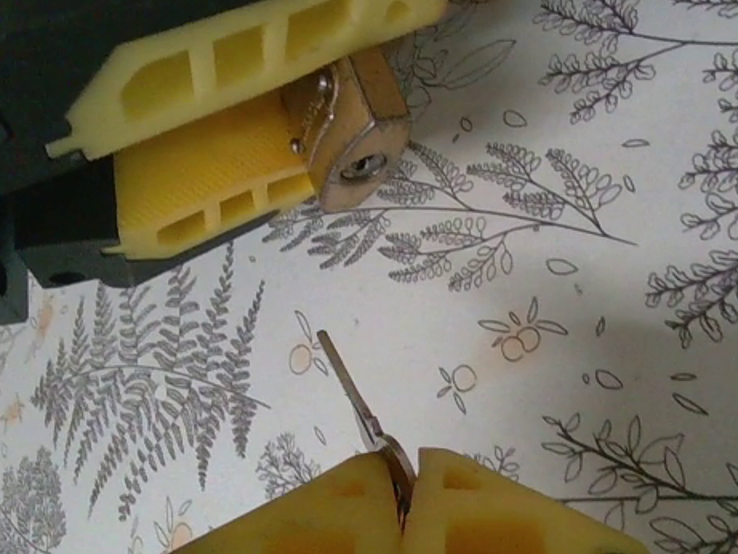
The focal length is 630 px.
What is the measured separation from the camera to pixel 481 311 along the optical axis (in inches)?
5.19

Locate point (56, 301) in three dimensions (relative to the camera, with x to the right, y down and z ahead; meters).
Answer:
(-0.141, 0.011, 0.288)

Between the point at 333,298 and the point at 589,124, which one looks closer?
the point at 589,124

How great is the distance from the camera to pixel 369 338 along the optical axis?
5.99 inches

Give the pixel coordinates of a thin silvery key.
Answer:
[351,385]

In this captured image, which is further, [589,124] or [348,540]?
[589,124]

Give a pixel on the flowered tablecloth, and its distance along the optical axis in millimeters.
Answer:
(708, 189), 105 millimeters

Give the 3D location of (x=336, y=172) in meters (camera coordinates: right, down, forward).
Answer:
(-0.005, -0.017, 0.102)

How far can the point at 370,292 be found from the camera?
0.155 meters

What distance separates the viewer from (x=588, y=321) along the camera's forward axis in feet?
0.378

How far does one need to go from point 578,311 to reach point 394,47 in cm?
9.3

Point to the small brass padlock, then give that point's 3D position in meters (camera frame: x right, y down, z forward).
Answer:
[356,138], at (-0.002, -0.021, 0.096)

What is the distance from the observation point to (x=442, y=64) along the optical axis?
0.512ft

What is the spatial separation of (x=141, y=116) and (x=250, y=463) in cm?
11.4

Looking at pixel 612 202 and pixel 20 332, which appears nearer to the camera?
pixel 612 202

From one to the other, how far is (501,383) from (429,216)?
4.4 centimetres

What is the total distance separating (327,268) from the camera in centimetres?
16.8

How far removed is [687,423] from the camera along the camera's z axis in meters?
0.100

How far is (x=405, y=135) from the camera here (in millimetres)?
100
